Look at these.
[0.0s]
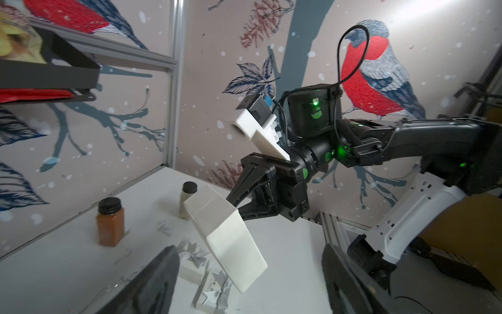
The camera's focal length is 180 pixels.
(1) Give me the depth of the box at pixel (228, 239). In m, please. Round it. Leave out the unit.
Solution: 0.14
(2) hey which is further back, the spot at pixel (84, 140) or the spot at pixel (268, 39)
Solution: spot at pixel (268, 39)
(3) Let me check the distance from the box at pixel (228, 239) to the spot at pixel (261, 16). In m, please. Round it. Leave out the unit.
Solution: 0.67
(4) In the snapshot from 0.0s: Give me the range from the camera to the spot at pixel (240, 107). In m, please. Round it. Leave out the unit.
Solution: 0.21
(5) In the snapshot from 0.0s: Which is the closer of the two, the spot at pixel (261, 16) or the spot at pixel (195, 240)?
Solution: spot at pixel (195, 240)
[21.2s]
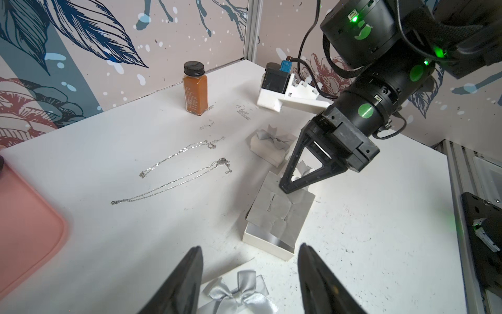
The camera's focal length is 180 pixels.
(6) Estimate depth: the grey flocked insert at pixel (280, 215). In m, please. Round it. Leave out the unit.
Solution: 0.22
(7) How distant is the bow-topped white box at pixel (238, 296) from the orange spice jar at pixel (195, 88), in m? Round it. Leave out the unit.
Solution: 0.36
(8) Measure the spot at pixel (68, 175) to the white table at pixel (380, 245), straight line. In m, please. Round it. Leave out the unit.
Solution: 0.52
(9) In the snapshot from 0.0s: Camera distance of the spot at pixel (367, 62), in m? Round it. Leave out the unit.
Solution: 0.56
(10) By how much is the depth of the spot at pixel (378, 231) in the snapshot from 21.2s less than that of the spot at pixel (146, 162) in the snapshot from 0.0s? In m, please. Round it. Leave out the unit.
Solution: 0.43
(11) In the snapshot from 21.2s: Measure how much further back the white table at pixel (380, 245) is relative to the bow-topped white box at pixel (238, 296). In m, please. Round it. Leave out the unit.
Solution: 0.10
